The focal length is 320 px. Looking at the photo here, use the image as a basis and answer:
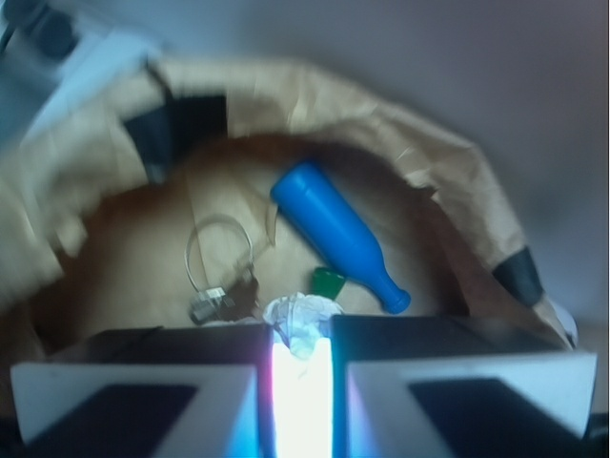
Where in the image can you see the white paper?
(302, 318)

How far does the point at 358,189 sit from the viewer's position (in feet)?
0.71

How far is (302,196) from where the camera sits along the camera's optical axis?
7.83 inches

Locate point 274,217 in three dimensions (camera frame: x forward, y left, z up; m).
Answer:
(0.215, 0.010, 0.011)

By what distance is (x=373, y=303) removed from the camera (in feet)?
0.72

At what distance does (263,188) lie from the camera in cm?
21.4

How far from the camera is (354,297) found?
0.724ft

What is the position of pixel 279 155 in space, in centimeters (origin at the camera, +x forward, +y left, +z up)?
(21.5, 0.7, 5.4)

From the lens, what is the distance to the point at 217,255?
0.21m

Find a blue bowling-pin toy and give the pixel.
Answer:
(336, 233)

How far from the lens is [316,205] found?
199mm

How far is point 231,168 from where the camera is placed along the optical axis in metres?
0.21

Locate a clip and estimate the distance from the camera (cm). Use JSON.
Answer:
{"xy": [217, 259], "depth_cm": 20.9}
